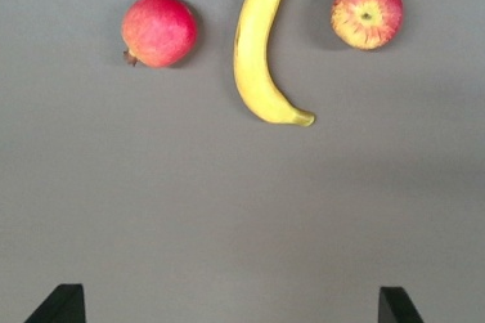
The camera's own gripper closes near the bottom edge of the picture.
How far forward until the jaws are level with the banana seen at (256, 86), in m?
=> 0.397 meters or so.
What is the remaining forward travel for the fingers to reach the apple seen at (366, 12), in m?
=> 0.353 meters forward.
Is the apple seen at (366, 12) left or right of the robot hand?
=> Right, as far as I can tell.
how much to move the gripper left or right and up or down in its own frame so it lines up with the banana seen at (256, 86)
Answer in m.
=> To center the banana seen at (256, 86) on the tool axis, the gripper moves 0.003 meters right and 0.069 meters up.
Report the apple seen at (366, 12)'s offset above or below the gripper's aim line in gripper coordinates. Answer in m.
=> The TCP, moving up or down in the tool frame to center on the apple seen at (366, 12), needs to go 0.145 meters up.
